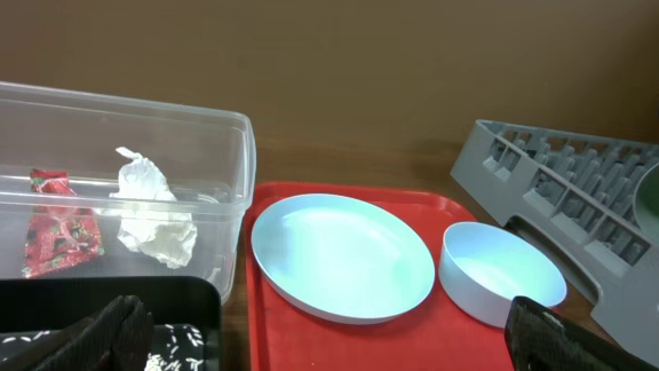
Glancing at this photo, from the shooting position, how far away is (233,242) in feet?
0.942

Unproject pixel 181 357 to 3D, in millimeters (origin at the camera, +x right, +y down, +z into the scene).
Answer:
(-105, 122, 260)

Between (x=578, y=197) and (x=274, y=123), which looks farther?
(x=274, y=123)

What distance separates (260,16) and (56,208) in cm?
39.8

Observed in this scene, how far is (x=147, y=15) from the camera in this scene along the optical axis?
0.500 meters

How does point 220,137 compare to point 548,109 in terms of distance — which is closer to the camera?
point 220,137

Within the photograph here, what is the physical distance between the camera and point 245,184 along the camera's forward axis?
0.948 ft

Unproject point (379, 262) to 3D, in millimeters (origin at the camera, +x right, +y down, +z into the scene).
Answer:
(52, 81, 388)

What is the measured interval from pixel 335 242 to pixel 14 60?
1.636 ft

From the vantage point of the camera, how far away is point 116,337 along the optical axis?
0.265ft

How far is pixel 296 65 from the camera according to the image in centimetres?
57.4

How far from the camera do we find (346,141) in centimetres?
65.7

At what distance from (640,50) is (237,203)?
2.684 feet

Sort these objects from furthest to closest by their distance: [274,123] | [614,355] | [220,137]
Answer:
1. [274,123]
2. [220,137]
3. [614,355]

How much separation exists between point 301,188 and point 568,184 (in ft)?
1.053

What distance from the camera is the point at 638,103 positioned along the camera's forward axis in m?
0.750

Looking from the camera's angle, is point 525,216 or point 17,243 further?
point 525,216

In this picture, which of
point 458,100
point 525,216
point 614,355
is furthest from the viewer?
point 458,100

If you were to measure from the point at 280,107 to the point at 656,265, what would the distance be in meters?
0.505

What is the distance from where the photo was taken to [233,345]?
0.915 feet

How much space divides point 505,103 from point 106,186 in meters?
0.652

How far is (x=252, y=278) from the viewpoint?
12.76 inches

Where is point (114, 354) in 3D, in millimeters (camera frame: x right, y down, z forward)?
(-47, 37, 81)
